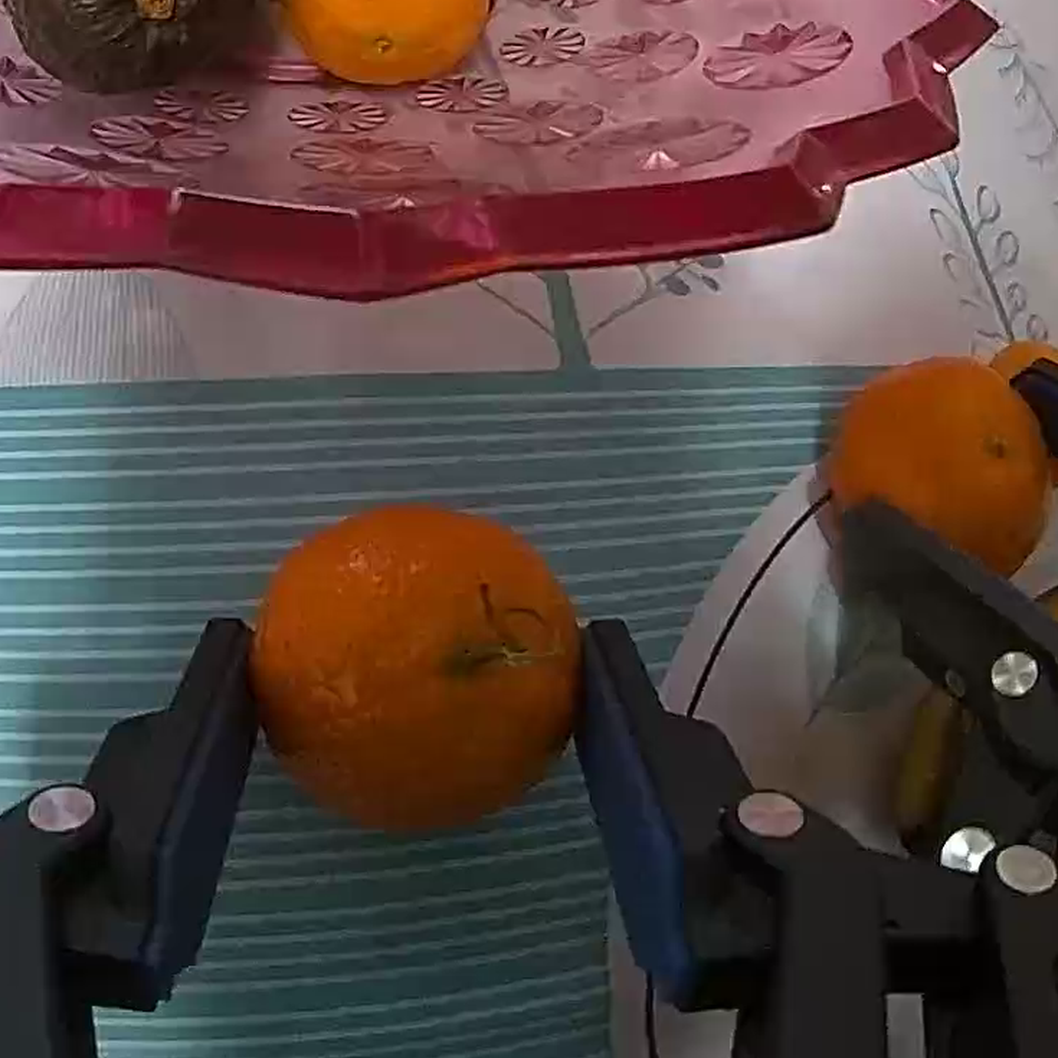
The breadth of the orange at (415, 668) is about 0.04 meters.
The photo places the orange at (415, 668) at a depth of 0.10 meters.
